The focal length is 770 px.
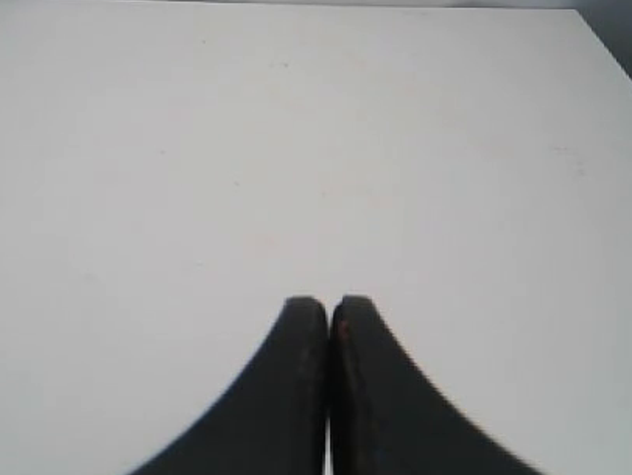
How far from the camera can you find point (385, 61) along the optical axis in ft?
1.987

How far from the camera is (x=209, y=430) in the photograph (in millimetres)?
79

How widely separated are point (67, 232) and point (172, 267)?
66 millimetres

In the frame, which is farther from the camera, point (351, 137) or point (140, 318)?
point (351, 137)

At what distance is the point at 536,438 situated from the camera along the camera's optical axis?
319mm

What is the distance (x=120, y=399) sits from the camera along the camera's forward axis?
0.328 metres

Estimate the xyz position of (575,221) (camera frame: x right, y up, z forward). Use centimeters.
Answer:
(14.8, 0.9, 44.0)

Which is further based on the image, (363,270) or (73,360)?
(363,270)

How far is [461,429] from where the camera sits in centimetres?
8.0

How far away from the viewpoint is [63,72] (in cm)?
56.9

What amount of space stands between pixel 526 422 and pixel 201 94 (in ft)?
1.095

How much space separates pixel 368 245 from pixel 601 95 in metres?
0.264

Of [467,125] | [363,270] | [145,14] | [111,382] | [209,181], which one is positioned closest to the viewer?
[111,382]

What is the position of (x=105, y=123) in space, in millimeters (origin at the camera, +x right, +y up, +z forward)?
(-141, 76, 510)

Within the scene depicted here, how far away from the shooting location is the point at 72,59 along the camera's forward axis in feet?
1.924

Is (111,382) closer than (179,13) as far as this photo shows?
Yes

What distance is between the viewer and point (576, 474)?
306 mm

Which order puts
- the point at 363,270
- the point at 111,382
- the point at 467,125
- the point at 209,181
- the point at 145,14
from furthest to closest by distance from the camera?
the point at 145,14, the point at 467,125, the point at 209,181, the point at 363,270, the point at 111,382

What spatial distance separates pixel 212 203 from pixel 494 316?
17.0 cm

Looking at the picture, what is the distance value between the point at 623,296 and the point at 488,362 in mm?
90

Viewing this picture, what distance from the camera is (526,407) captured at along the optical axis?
13.07 inches

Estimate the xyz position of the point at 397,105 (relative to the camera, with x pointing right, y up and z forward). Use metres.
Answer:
(0.059, 0.095, 0.546)

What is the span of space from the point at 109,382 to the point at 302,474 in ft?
0.924
